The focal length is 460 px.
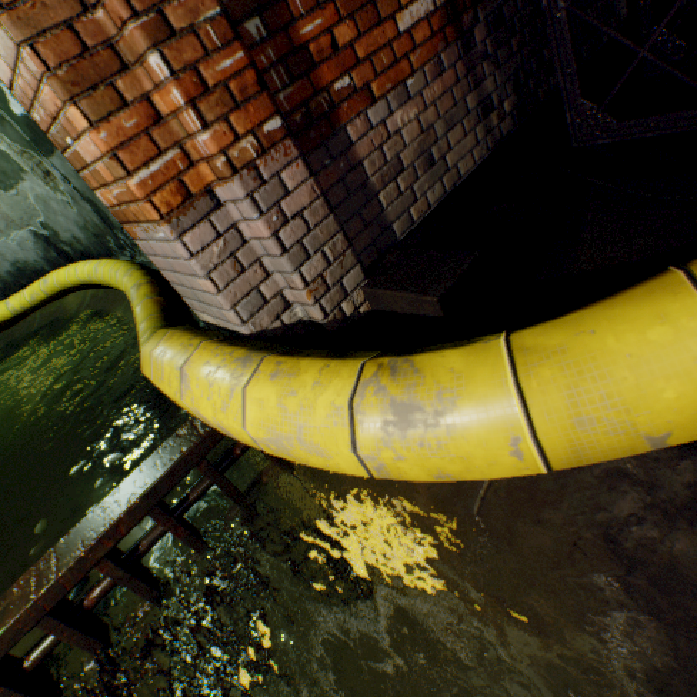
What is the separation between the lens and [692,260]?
1104 millimetres

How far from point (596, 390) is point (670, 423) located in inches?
6.9

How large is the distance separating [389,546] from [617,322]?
1399 millimetres

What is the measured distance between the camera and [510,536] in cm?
174

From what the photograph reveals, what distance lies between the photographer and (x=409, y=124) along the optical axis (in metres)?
2.40

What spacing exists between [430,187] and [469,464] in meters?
1.81

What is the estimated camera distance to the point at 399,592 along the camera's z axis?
1880 millimetres

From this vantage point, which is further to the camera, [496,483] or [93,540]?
[93,540]

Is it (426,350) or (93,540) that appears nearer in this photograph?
(426,350)

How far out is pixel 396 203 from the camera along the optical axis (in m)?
2.45

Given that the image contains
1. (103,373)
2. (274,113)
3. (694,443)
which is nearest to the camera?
(694,443)

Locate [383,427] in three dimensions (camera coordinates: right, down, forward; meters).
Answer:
(0.10, 0.23, 1.34)

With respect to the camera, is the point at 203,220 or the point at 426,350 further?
the point at 203,220

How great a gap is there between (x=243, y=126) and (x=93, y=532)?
191 cm

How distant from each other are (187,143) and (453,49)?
162 centimetres

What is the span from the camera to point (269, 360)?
172 centimetres

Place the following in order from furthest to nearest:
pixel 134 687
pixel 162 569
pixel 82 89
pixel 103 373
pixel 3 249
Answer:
1. pixel 3 249
2. pixel 103 373
3. pixel 162 569
4. pixel 134 687
5. pixel 82 89

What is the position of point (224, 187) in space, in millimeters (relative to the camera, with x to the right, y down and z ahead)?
(-505, -660, 1863)

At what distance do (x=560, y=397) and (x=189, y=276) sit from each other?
165cm

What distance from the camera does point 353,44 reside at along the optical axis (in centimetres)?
210

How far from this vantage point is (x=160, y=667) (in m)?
2.32

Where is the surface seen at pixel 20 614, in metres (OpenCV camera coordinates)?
(-1.39, 1.12, 1.96)

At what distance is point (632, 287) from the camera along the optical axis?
1.17 m
